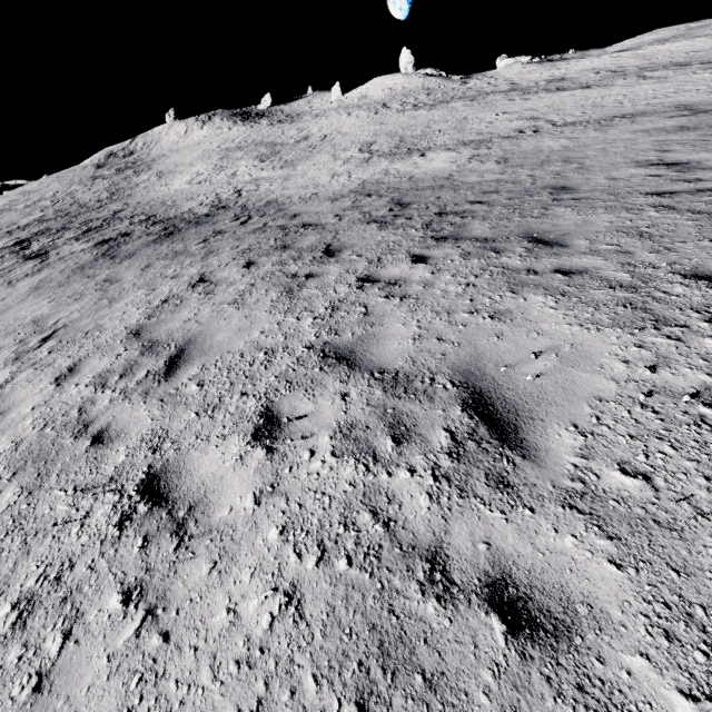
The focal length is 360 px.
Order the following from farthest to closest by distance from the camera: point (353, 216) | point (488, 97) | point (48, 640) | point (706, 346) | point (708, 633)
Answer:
point (488, 97), point (353, 216), point (706, 346), point (48, 640), point (708, 633)

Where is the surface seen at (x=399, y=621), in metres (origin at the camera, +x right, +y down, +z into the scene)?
(0.22, 1.36, 1.82)

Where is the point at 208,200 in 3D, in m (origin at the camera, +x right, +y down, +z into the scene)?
(-9.37, -9.86, 22.62)

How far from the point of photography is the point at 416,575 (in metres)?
1.98

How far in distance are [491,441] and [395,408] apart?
32.9 inches

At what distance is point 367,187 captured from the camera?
15172 mm

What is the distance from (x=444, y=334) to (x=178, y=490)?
294cm

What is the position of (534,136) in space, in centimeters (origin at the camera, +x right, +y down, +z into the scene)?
(853, -1049, 1700)

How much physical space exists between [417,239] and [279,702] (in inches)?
273

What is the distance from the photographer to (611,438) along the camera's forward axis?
2393 mm

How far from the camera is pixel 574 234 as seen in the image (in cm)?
568

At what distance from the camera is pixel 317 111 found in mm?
53500

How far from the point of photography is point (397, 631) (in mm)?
1787

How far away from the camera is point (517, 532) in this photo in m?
2.04

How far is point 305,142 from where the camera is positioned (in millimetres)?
34656

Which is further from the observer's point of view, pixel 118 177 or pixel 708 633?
pixel 118 177

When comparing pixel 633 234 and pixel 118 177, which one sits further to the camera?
pixel 118 177

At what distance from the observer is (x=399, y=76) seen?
5128cm

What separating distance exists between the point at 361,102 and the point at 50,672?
5801 centimetres

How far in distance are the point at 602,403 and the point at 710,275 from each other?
2557 millimetres

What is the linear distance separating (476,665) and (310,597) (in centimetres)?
89

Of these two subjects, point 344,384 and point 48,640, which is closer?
point 48,640

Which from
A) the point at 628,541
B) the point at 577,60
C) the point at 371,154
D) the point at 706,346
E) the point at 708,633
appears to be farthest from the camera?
the point at 577,60
